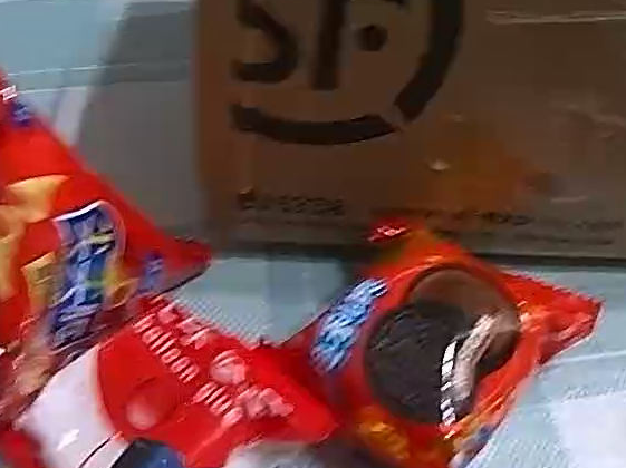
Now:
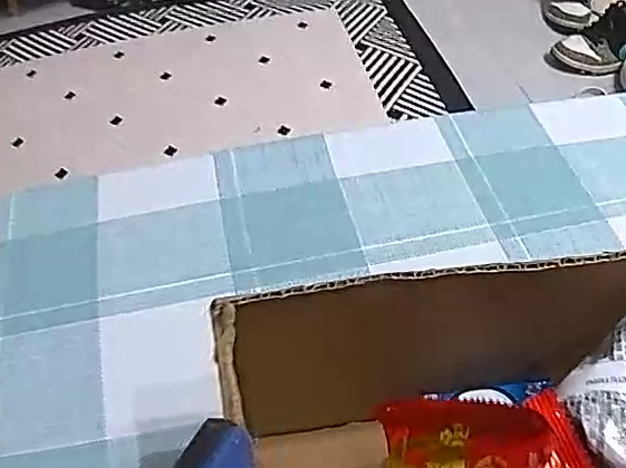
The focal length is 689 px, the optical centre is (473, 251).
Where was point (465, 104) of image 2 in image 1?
hidden
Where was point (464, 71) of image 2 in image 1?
out of view
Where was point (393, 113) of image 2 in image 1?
hidden
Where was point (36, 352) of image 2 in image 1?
out of view
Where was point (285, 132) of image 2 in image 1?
hidden
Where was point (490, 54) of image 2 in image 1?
out of view
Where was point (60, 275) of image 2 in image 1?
out of view
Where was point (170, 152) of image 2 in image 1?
hidden
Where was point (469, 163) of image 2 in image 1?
out of view
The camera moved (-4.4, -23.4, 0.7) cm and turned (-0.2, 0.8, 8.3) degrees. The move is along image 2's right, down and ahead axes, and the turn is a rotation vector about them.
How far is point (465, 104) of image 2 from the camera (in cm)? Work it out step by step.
Same point in image 1: hidden, so can't triangulate
Depth by eye ≈ 153.9 cm
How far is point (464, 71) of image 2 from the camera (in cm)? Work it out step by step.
Same point in image 1: out of view, so can't triangulate
Depth by eye ≈ 161.3 cm
